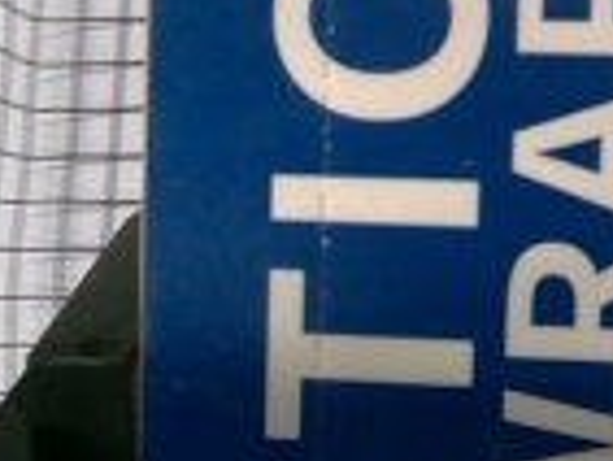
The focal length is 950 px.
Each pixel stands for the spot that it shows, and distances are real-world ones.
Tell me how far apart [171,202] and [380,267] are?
1.5 cm

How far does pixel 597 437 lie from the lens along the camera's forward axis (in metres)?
0.06

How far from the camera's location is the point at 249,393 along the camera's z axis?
0.218 ft

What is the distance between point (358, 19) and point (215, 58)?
0.01 metres

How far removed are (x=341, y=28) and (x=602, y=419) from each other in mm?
31

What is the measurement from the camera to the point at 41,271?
0.28m

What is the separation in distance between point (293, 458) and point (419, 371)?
1.1 centimetres

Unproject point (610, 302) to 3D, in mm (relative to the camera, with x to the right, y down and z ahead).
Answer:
(20, 5, 62)

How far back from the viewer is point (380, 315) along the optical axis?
6.4 cm

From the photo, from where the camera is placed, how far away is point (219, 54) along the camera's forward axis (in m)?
0.06

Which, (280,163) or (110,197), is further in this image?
(110,197)

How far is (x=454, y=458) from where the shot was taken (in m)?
0.07

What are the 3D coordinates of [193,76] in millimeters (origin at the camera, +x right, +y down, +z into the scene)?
(-7, -11, 65)

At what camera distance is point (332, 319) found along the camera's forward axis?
0.212 ft

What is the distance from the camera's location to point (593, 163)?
0.06m

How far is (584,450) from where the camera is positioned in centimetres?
6.3

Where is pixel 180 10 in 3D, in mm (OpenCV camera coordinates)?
(-8, -15, 64)

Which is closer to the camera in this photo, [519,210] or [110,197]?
[519,210]
